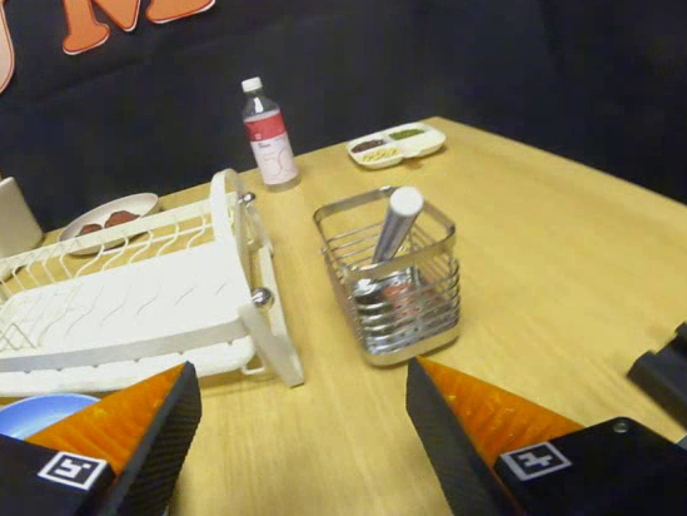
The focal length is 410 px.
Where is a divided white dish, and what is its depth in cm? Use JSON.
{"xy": [397, 144], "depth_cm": 61.9}
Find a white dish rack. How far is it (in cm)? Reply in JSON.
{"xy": [109, 304], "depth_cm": 41.7}
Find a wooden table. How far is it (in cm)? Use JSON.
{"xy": [572, 273], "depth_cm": 27.7}
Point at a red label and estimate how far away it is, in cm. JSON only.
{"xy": [270, 129], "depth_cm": 59.5}
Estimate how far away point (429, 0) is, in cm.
72.9
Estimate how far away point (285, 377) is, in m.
0.259
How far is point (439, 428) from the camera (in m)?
0.101
